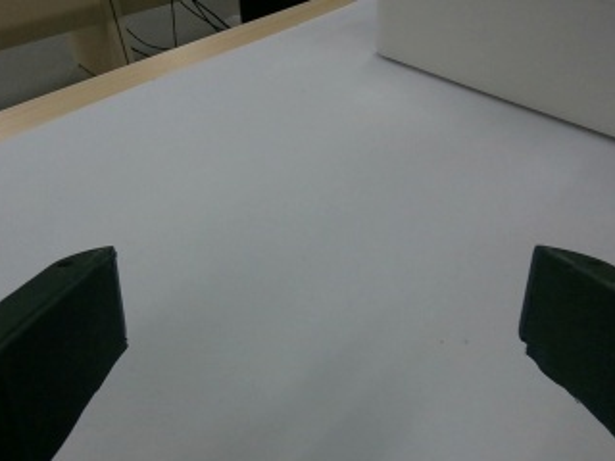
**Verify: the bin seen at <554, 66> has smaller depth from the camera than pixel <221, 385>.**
No.

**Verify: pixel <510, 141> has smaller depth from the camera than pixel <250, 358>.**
No.

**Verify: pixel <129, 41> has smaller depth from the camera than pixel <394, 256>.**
No.

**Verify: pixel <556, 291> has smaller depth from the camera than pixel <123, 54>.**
Yes.

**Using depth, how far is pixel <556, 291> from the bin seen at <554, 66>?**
30.9 cm.

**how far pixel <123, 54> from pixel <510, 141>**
167.1 cm.

